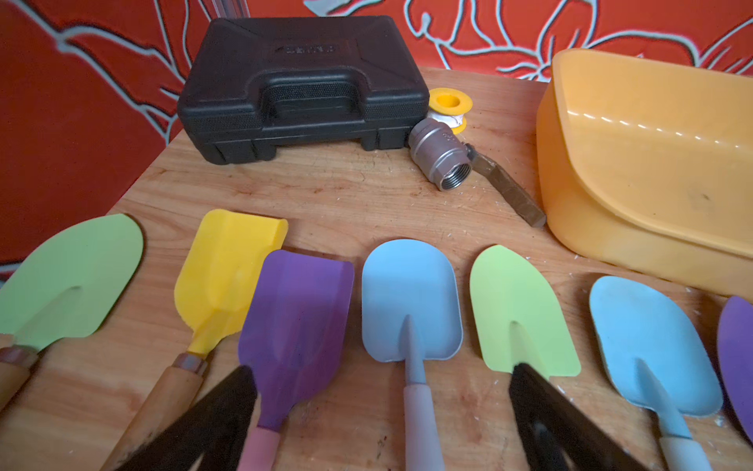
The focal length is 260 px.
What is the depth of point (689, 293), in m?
0.223
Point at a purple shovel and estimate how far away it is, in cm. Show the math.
Pixel: (294, 327)
Edge pixels: (239, 356), (335, 373)
Apparent size = sqrt((335 - 239)**2 + (373 - 356)**2) = 97 px
True size ~ 6.3 cm
Depth = focal length * true size / apparent size = 260 * 6.3 / 97 = 16.9 cm
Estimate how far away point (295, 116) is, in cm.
26.3
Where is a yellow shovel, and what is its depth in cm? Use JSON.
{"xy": [236, 239], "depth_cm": 21.1}
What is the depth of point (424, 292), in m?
0.196
